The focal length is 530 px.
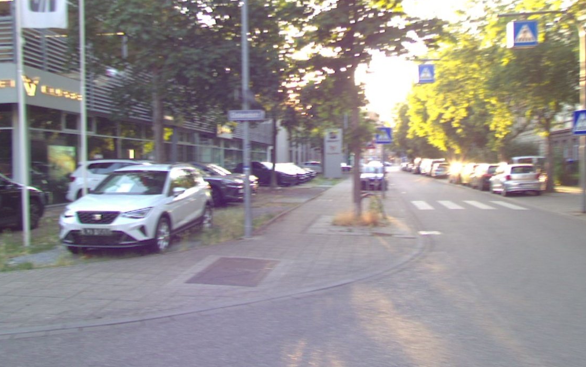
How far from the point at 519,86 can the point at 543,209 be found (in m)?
10.4

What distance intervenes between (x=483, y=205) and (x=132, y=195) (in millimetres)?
14552

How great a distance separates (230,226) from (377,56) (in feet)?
16.8

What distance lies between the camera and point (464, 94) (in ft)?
110

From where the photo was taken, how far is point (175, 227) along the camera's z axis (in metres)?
9.87

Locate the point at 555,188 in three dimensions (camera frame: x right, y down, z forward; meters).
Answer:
(12.63, 0.25, 25.16)

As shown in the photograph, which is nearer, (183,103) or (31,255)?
(31,255)

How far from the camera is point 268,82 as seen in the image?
12079 millimetres

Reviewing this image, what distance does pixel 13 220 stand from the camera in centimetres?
1186

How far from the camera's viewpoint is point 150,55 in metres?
11.8

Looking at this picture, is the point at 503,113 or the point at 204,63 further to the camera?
the point at 503,113

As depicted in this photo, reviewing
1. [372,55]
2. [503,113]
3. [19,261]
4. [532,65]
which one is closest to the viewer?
[19,261]

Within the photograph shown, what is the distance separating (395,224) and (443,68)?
898 inches

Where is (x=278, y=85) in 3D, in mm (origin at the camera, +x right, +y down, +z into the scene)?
(-337, -2198, 12130)

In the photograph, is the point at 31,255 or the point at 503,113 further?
the point at 503,113

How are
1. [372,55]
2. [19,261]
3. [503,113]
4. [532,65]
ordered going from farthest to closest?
1. [503,113]
2. [532,65]
3. [372,55]
4. [19,261]

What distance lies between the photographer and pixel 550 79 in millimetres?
24221

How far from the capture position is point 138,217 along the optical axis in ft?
28.6

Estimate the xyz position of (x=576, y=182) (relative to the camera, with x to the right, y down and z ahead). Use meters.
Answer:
(16.54, -0.03, 30.55)

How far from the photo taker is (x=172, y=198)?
9.78 m

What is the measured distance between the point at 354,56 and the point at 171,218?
675 cm

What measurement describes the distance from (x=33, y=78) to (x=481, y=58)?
24997mm

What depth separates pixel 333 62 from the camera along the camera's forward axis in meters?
13.7
